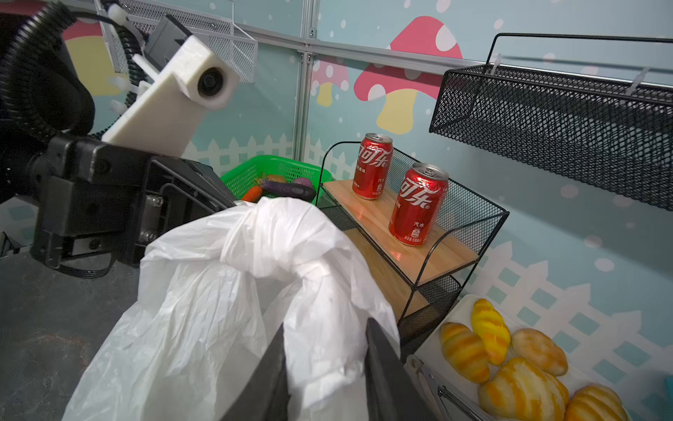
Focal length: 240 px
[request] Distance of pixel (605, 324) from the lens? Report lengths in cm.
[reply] 39.3cm
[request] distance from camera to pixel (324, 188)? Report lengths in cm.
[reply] 52.1cm
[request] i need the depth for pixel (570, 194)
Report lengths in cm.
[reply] 39.3cm
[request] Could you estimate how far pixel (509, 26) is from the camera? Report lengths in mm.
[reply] 407mm
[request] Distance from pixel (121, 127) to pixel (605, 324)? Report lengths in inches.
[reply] 26.6in
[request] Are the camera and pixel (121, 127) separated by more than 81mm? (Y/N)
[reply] Y
